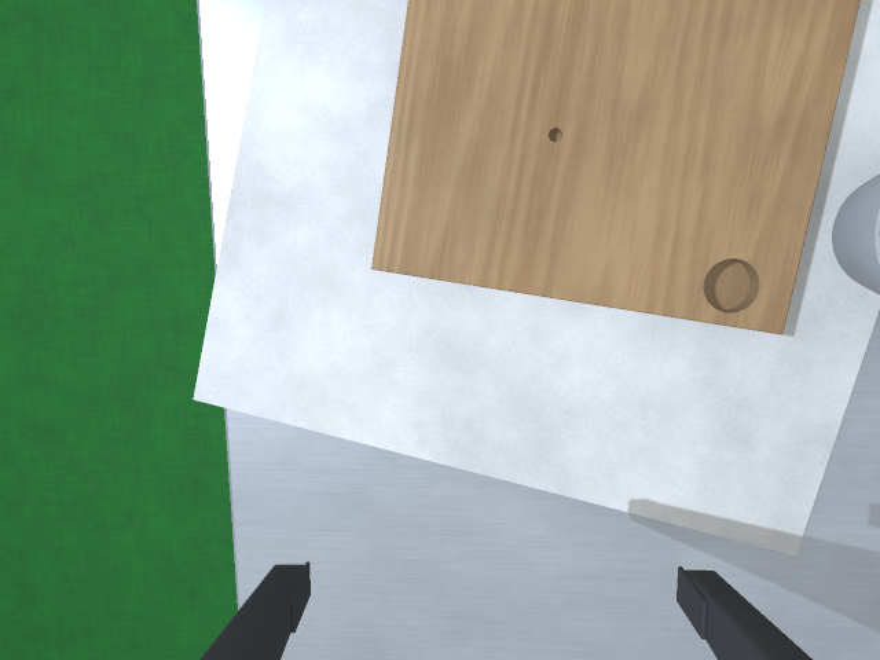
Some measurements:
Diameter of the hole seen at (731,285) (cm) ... 2.1
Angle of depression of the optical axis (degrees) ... 81
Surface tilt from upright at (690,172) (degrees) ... 90
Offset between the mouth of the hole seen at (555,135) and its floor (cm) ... 0.4
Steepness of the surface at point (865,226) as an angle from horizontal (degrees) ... 82
